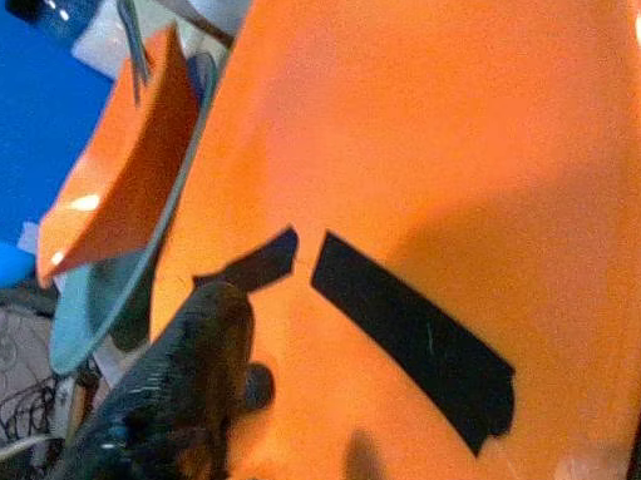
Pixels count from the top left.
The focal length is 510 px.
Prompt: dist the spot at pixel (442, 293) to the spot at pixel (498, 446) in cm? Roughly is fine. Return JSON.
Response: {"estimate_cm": 4}

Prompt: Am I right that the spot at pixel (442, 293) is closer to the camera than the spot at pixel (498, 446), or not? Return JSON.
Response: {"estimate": false}

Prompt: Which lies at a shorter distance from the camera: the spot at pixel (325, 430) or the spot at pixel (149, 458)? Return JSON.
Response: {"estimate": "spot at pixel (149, 458)"}

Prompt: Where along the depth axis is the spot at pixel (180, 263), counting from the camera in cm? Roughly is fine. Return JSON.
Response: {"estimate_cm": 24}

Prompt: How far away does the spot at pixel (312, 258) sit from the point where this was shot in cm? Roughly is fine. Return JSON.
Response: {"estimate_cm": 16}

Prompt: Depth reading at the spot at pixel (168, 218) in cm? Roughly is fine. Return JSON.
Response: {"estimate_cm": 26}

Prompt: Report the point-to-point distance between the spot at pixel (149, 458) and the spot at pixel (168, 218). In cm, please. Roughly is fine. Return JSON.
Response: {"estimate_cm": 21}

